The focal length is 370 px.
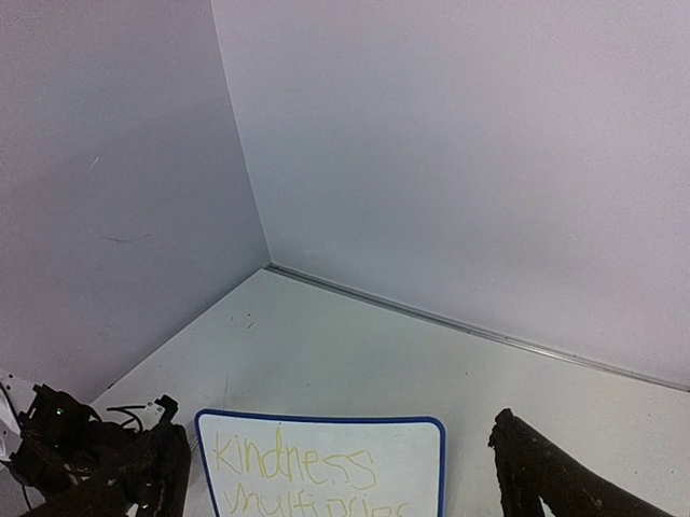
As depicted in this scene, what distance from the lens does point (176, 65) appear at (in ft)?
2.326

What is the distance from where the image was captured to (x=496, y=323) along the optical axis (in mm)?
703

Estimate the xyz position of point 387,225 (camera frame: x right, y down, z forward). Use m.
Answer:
(0.103, -0.071, 0.759)

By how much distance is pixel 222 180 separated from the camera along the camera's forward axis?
0.903 meters

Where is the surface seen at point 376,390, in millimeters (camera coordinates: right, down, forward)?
(69, 232, 631)

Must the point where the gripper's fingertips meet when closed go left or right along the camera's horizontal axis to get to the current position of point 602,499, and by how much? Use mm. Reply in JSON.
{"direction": "right", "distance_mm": 50}

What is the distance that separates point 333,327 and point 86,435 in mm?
534

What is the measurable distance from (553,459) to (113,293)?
2.775 ft

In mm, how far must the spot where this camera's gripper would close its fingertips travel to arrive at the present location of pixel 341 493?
352

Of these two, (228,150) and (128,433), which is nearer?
(128,433)

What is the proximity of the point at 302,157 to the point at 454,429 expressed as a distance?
0.630 metres

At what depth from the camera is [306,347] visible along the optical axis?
0.749 meters

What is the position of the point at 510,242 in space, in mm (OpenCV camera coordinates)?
(302, -30, 603)

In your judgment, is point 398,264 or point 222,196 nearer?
point 398,264

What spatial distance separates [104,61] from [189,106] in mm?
237

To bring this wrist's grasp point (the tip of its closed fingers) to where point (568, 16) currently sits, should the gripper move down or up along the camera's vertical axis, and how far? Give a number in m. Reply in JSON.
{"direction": "up", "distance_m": 0.378}

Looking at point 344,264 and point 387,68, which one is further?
point 344,264

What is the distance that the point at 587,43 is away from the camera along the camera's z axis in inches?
14.22

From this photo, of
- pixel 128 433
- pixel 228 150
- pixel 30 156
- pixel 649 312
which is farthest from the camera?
pixel 228 150

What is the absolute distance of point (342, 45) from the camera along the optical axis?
0.597 m

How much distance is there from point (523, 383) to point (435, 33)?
23.79 inches

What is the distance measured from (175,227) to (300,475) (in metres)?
0.642

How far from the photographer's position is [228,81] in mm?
825

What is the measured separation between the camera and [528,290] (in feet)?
2.038

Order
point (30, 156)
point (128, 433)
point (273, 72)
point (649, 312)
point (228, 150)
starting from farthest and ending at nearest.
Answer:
point (228, 150) > point (273, 72) > point (30, 156) > point (649, 312) > point (128, 433)

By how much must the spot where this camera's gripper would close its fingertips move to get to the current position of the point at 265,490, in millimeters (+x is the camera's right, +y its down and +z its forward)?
(-90, 231, 296)

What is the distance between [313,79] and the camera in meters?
0.676
